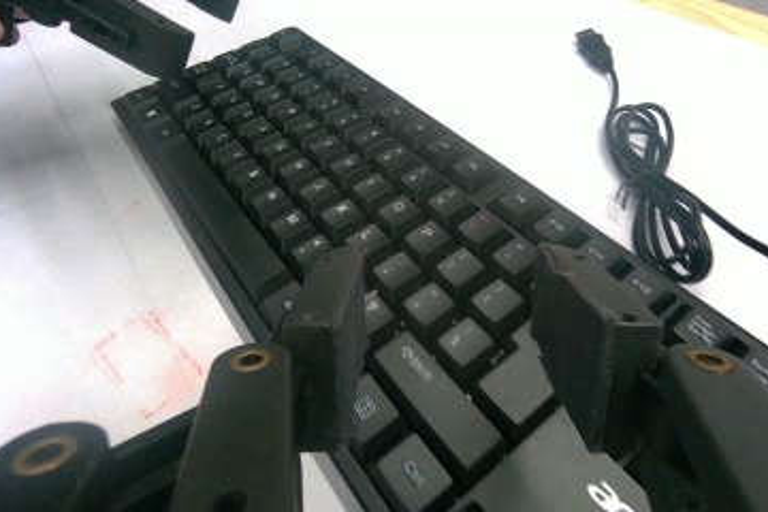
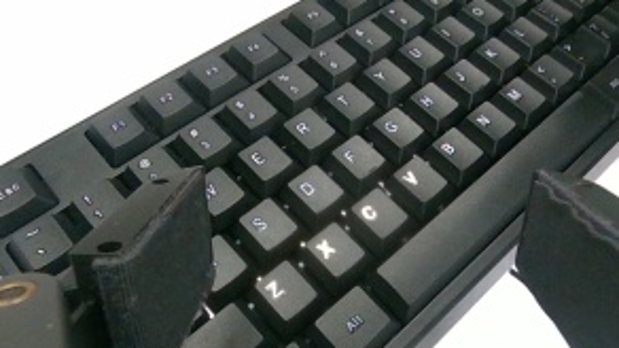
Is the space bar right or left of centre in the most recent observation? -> right
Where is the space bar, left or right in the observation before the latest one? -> left
